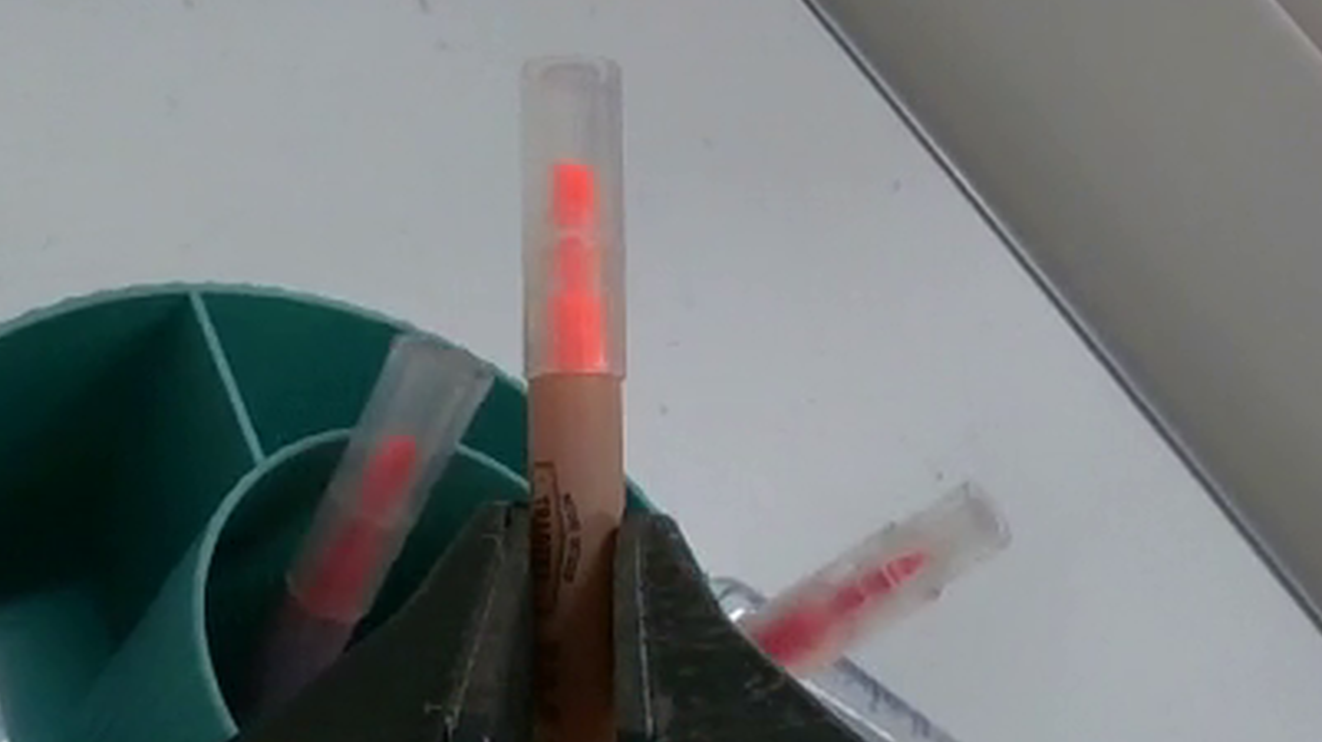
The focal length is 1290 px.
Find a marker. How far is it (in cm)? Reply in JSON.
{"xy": [433, 384], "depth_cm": 16.3}
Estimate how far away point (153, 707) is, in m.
0.15
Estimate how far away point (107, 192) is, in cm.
32.6
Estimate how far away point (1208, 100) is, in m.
0.63
